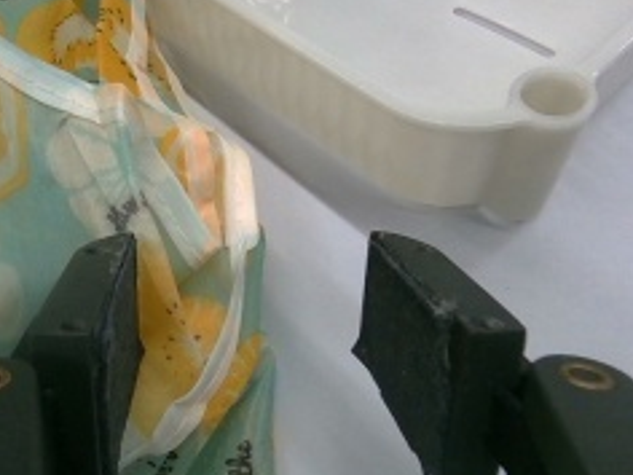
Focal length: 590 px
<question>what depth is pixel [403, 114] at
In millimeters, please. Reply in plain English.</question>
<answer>Approximately 136 millimetres.</answer>
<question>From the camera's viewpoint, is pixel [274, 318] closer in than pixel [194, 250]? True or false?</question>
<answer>False.</answer>
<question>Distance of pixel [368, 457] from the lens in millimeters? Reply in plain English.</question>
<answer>Close to 132 millimetres.</answer>
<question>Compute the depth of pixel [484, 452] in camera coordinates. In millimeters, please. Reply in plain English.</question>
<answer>I'd say 79 millimetres.</answer>
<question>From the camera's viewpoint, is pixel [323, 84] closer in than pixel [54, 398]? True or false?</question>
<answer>False.</answer>
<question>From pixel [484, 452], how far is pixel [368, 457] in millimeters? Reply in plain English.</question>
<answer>Looks like 58 millimetres.</answer>
